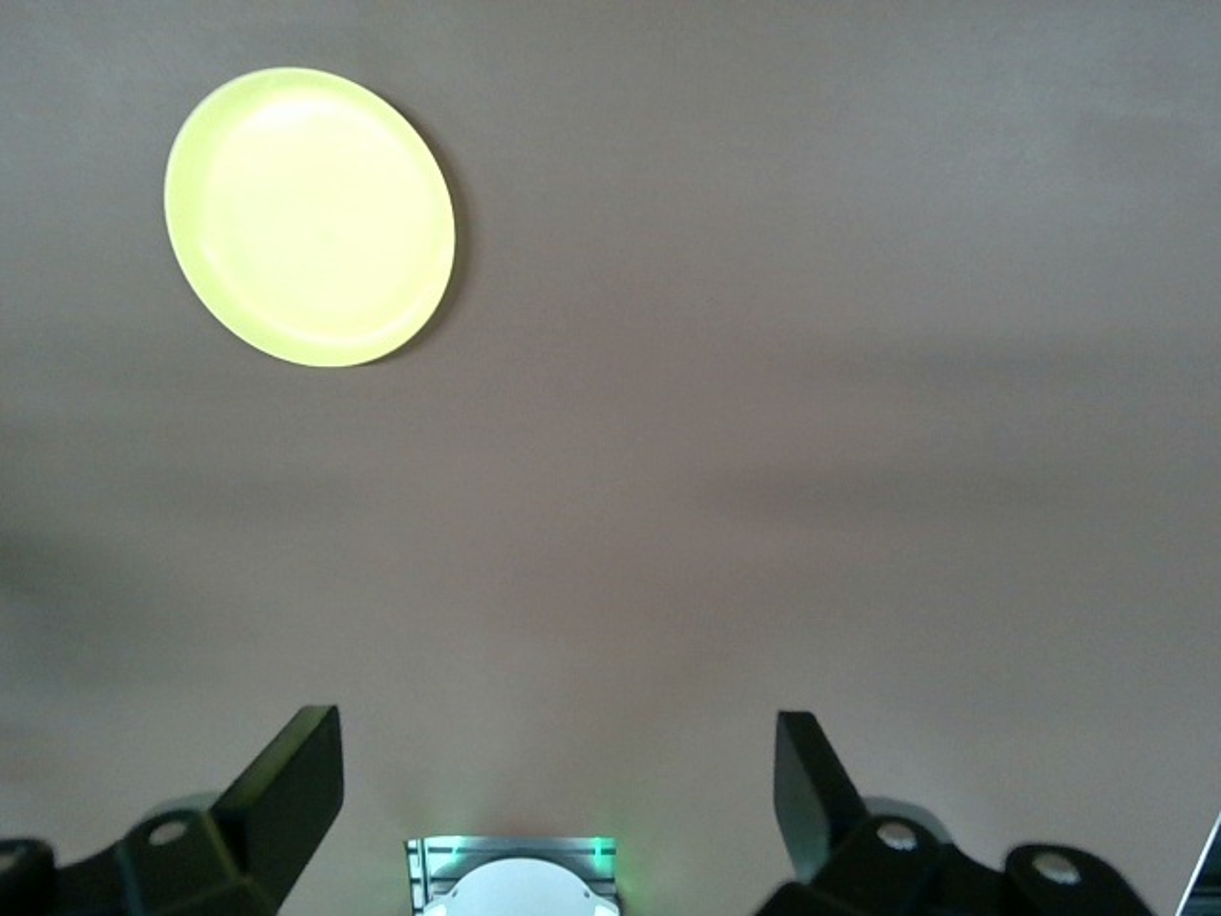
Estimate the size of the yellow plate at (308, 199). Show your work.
Physical span ~ 18.5 cm
Edges: (213, 312), (405, 121)
Span in the image = sqrt((405 - 213)**2 + (312 - 121)**2) = 271 px
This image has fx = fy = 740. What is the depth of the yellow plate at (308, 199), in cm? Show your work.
Depth = focal length * physical span / span in the image = 740 * 18.5 / 271 = 50.5 cm
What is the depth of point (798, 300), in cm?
51.7
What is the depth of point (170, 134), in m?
0.469
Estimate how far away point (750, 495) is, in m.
0.569
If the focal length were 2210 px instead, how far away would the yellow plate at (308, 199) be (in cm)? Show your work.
Depth = focal length * physical span / span in the image = 2210 * 18.5 / 271 = 150.9 cm
